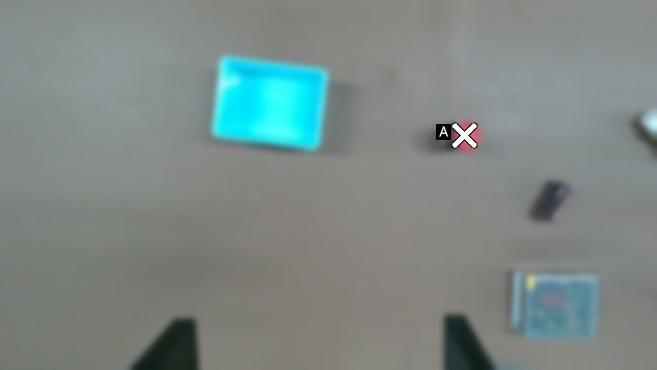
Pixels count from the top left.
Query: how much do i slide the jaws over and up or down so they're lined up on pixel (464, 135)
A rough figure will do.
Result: right by 17 centimeters and up by 7 centimeters
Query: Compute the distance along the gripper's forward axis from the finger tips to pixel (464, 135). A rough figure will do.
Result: 41 centimeters
